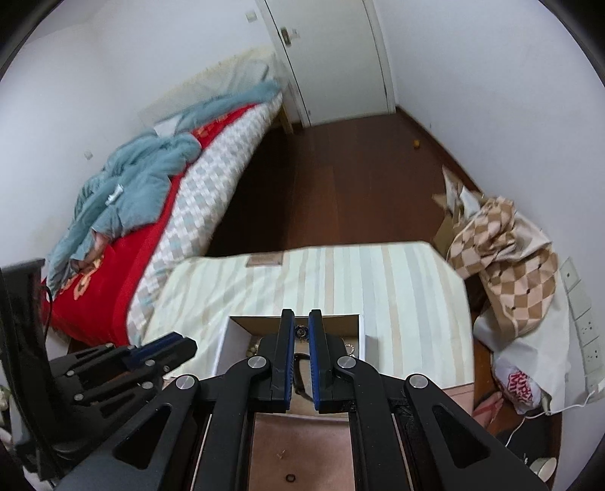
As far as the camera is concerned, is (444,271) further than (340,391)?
Yes

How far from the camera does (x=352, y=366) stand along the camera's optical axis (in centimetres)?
7.3

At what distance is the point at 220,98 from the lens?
1.58m

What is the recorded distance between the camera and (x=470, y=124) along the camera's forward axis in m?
0.75

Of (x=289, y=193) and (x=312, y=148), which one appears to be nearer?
(x=289, y=193)

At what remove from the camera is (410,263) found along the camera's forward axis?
34.1cm

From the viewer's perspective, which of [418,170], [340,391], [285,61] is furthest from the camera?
[285,61]

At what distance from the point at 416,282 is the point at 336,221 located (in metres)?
0.82

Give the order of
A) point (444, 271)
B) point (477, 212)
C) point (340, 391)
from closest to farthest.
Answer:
point (340, 391)
point (444, 271)
point (477, 212)

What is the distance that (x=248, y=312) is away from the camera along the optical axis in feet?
1.22

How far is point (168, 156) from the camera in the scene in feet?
2.41

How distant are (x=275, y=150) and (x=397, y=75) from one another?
4.253 ft

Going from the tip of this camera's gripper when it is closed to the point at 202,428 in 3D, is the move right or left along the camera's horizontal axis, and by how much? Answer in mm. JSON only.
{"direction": "left", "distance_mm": 32}

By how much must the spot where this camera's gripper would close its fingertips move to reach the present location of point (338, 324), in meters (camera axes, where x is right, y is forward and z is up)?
(0.045, 0.146, -0.046)

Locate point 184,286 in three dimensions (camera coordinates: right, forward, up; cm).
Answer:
(-24.9, 45.4, -6.4)

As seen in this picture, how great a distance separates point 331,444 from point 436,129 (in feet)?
5.41

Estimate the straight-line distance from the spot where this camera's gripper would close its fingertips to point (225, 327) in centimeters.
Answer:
19.7

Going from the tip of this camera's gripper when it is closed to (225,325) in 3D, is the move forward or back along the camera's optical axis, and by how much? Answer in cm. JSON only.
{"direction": "forward", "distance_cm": 16.0}

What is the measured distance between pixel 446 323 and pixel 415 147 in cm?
148.9

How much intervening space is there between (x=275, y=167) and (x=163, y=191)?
3.629 feet

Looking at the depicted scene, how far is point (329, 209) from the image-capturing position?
3.842ft

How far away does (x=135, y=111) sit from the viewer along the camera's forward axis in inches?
65.63

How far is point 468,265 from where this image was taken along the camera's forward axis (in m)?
0.49

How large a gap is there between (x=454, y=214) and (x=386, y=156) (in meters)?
0.86

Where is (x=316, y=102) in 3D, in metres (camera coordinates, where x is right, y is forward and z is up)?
(0.144, 1.831, 1.439)

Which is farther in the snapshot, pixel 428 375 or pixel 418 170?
pixel 418 170

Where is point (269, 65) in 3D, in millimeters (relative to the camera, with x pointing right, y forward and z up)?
(-256, 1425, 1581)
